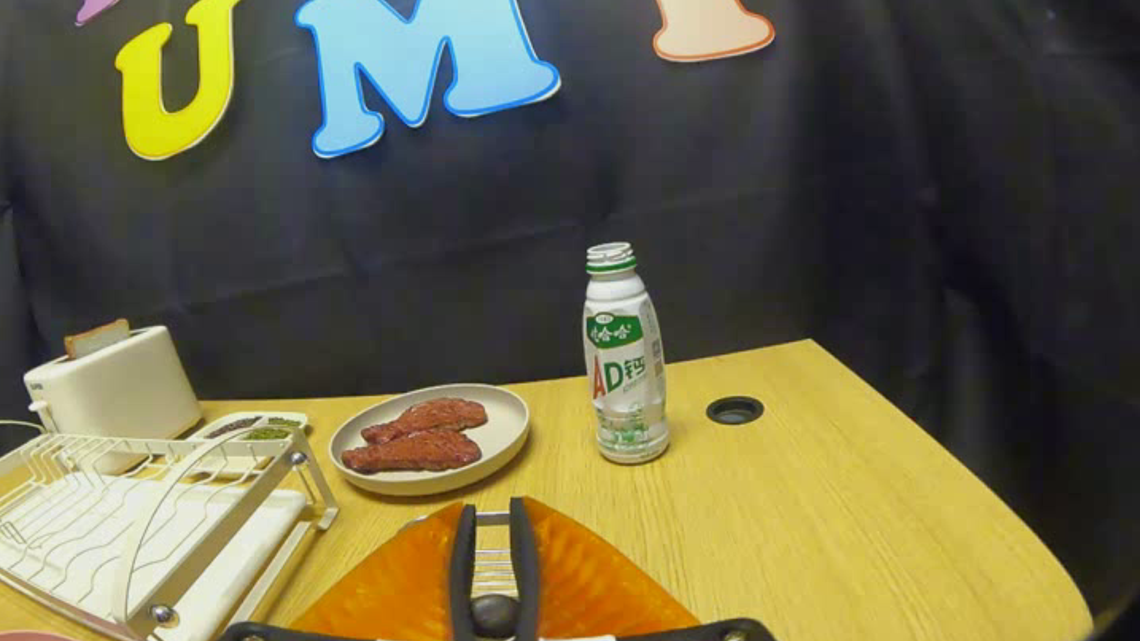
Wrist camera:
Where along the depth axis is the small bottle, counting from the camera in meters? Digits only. 0.375
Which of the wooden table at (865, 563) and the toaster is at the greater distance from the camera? toaster
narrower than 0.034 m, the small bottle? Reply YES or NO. NO
